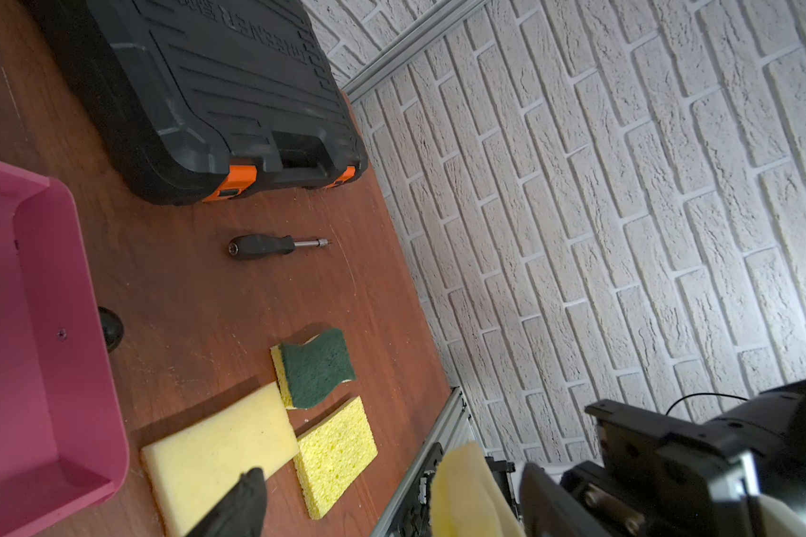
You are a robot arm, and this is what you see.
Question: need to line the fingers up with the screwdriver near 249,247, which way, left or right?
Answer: Left

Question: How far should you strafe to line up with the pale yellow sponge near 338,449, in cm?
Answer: 6.6 cm to the left

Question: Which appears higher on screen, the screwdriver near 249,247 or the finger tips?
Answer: The screwdriver near 249,247

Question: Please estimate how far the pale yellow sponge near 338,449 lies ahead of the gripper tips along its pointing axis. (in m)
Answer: Approximately 0.191 m

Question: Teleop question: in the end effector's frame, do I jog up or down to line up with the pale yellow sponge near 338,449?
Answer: Down

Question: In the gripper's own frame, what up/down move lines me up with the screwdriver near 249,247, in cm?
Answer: 2.5 cm down

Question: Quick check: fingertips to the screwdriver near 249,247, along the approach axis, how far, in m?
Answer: Approximately 0.263 m

